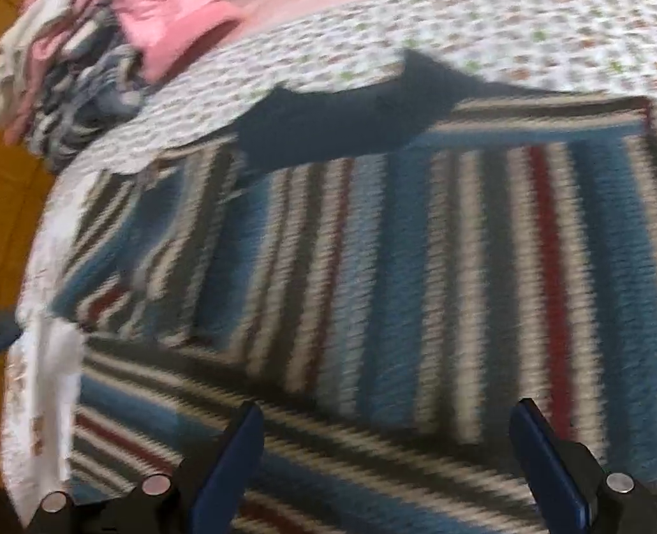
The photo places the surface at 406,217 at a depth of 205mm.
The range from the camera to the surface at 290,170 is 267mm.
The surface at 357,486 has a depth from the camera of 178mm.
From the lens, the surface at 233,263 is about 270mm away.
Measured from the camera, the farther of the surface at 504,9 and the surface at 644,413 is the surface at 504,9.
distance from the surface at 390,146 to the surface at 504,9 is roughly 171mm
